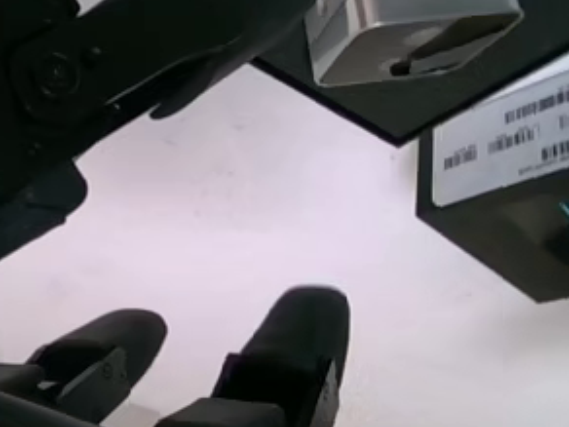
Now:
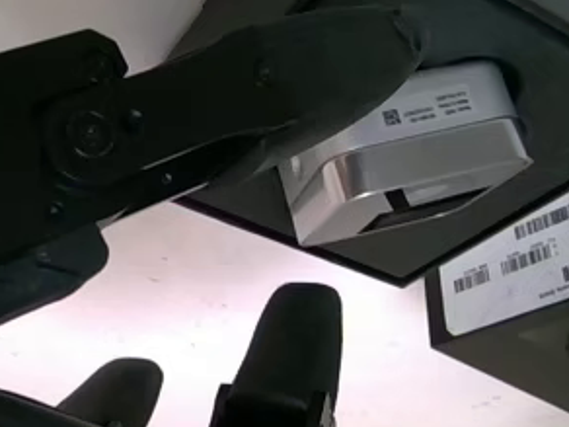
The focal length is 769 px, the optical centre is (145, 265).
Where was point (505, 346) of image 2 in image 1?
[482, 223]
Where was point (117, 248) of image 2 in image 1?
hidden
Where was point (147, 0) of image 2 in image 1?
out of view
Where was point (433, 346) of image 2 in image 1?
[418, 214]
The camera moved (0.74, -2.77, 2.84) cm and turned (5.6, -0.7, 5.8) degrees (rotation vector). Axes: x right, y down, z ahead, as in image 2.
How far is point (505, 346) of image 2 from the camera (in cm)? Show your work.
Match in image 1: (482, 223)
Lens distortion: small
With the camera's turn undone = (482, 223) rotated by (-5.6, 0.7, -5.8) degrees = (490, 264)
Shift in y = 264 - 346 = -82 px
Pixels from centre = 264 - 265 = -1 px
Depth = (focal length * move down - pixels from centre * move ahead) / shift = (769 * (-2.77) - (-1) * 2.84) / (-82) = (-2130.13 - (-2.84)) / (-82) = -2127.29 / (-82) = 25.9 cm
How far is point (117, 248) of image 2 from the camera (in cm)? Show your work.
Match in image 1: hidden, so can't triangulate
Depth by eye ≈ 27.7 cm
